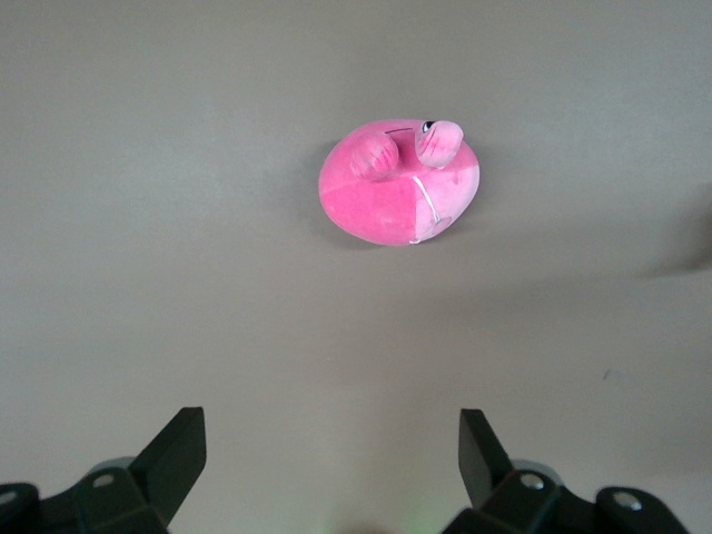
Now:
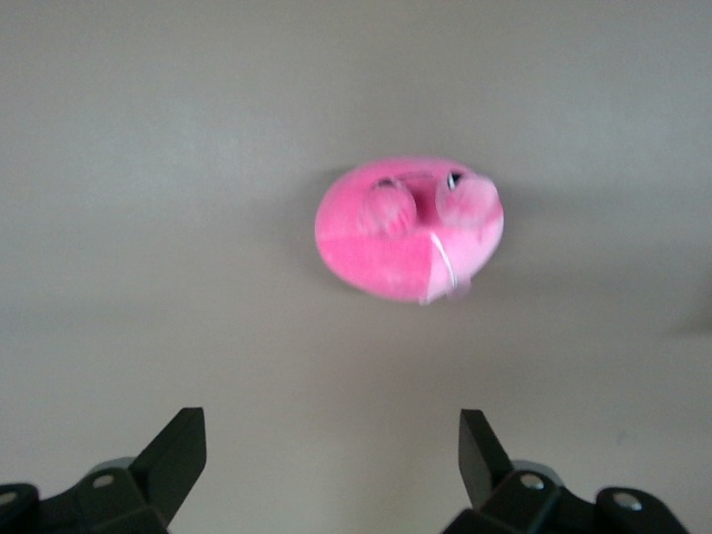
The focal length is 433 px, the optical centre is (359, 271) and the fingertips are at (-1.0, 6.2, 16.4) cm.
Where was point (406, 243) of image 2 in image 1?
[393, 183]
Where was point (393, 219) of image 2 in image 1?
[378, 157]
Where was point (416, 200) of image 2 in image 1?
[399, 147]
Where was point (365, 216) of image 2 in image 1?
[356, 159]
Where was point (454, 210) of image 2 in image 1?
[427, 148]
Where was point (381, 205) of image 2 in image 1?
[367, 146]
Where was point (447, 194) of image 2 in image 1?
[422, 136]
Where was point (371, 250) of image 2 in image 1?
[364, 194]
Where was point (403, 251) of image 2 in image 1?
[391, 192]
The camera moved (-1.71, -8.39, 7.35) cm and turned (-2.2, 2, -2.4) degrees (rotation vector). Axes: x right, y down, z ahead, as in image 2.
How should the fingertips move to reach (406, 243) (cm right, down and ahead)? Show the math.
Same point in image 1: (393, 183)
Lens distortion: small
Without the rotation = (393, 183) rotated by (2.2, -2, 2.4) degrees = (382, 167)
Shift in y = 167 - 243 = -76 px
Pixels from centre = 167 - 271 = -104 px
Depth = (focal length × move down - pixels from centre × move ahead) / shift = (433 × (-8.39) - (-104) × 7.35) / (-76) = (-3632.87 - (-764.4)) / (-76) = -2868.47 / (-76) = 37.7 cm
Right of the camera = (x - centre x) × depth / focal length = (406 - 359) × 37.7 / 433 = 4.1 cm
Down from the camera = (y - centre y) × depth / focal length = (243 - 271) × 37.7 / 433 = -2.4 cm
From the fingertips = (right, down, depth) - fingertips = (4.1, -2.4, 37.7) - (-1.0, 6.2, 16.4) = (5.1, -8.6, 21.3) cm
Would the fingertips close on that exact spot? no
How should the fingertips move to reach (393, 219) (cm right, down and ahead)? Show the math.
Same point in image 1: (378, 157)
Lens distortion: small
Without the rotation = (378, 157) rotated by (2.2, -2, 2.4) degrees = (368, 140)
Shift in y = 140 - 219 = -79 px
Pixels from centre = 140 - 271 = -131 px
Depth = (focal length × move down - pixels from centre × move ahead) / shift = (433 × (-8.39) - (-131) × 7.35) / (-79) = (-3632.87 - (-962.85)) / (-79) = -2670.02 / (-79) = 33.8 cm
Right of the camera = (x - centre x) × depth / focal length = (393 - 359) × 33.8 / 433 = 2.7 cm
Down from the camera = (y - centre y) × depth / focal length = (219 - 271) × 33.8 / 433 = -4.1 cm
From the fingertips = (right, down, depth) - fingertips = (2.7, -4.1, 33.8) - (-1.0, 6.2, 16.4) = (3.7, -10.3, 17.4) cm
Would the fingertips close on that exact spot? no
